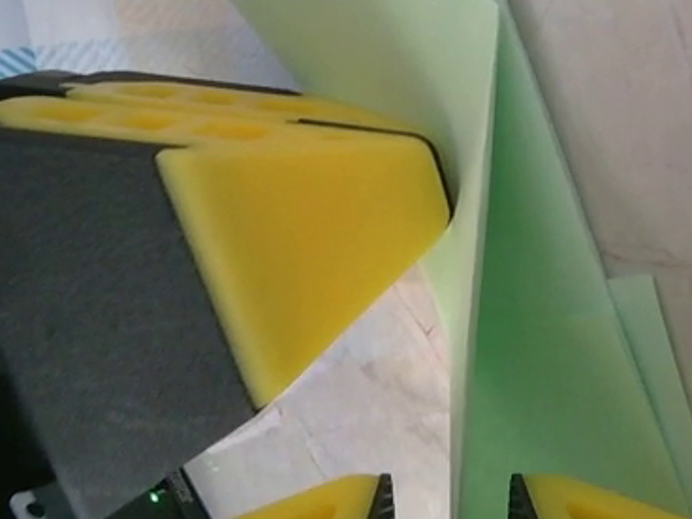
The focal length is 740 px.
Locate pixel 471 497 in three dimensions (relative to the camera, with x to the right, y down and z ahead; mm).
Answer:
(22, 42, 130)

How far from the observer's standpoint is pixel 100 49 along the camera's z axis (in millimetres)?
338

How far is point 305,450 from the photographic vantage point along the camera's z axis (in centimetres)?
22.1

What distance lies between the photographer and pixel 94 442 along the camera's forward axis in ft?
0.33

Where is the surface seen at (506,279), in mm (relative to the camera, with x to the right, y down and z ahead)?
(24, 3, 107)

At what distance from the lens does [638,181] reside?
81 mm

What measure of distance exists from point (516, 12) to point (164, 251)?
5.2cm

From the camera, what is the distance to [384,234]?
10.1 centimetres

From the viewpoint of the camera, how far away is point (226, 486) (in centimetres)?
34.1

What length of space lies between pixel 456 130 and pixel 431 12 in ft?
0.06

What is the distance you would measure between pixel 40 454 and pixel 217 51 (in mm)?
123

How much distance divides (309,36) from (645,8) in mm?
74

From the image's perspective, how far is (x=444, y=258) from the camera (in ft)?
0.39

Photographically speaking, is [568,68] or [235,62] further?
[235,62]

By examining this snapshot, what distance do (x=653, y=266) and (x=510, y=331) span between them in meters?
0.03

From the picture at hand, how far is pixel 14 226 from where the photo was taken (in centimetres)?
9.1

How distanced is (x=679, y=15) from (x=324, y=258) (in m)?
0.05

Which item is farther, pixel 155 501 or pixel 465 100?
pixel 155 501

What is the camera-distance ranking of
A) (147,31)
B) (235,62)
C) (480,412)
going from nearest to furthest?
(480,412) < (235,62) < (147,31)

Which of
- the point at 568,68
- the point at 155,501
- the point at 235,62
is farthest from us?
the point at 155,501

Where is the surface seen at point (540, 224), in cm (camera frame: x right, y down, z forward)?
(2.6, -0.5, 9.7)

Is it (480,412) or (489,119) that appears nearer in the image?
(489,119)

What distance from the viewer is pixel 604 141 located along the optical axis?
0.274 feet
